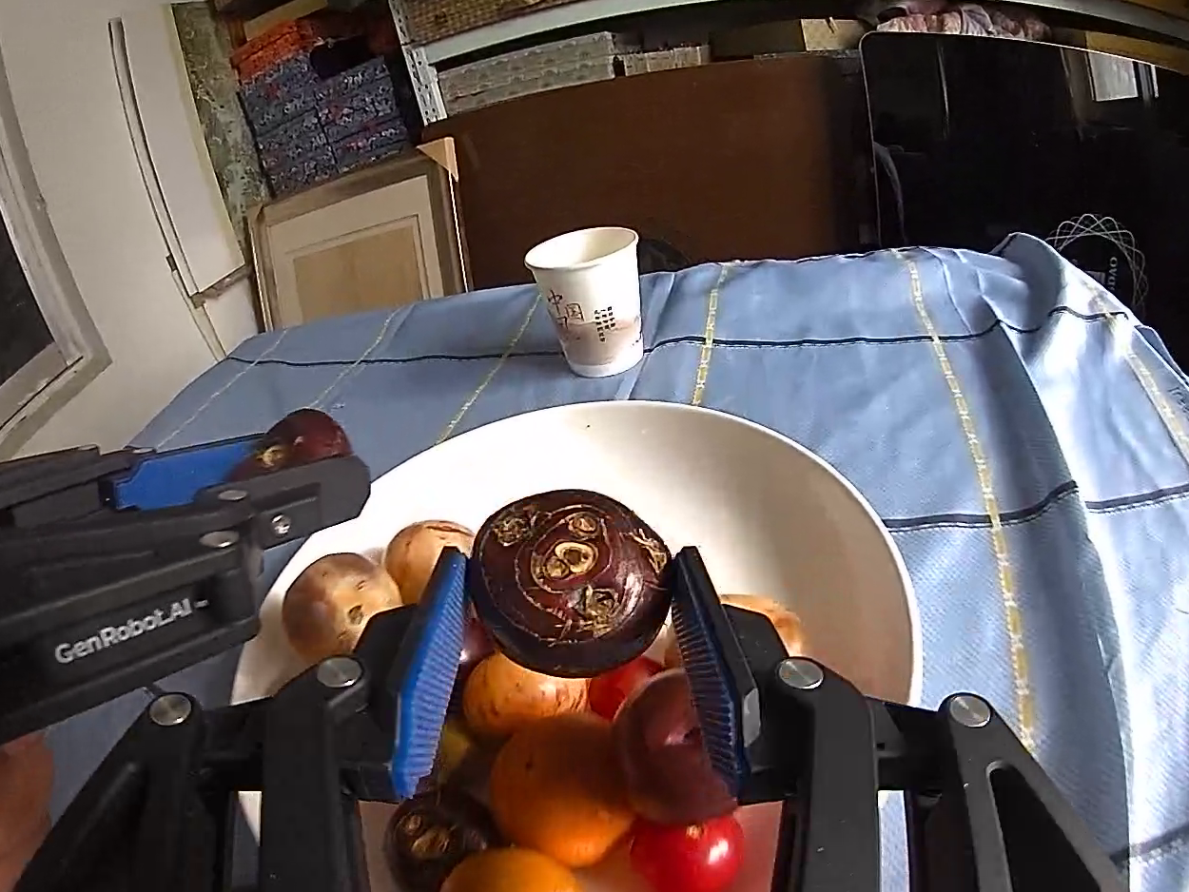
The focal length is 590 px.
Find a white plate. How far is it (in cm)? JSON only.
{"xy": [777, 523], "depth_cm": 22.9}
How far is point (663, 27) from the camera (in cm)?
103.3
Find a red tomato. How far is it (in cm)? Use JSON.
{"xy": [688, 862], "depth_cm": 11.2}
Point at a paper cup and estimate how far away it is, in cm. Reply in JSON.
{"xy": [587, 270], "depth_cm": 33.6}
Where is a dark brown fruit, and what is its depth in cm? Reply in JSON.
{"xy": [566, 591], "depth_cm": 10.7}
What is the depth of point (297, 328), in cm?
61.0
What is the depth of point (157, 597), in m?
0.071
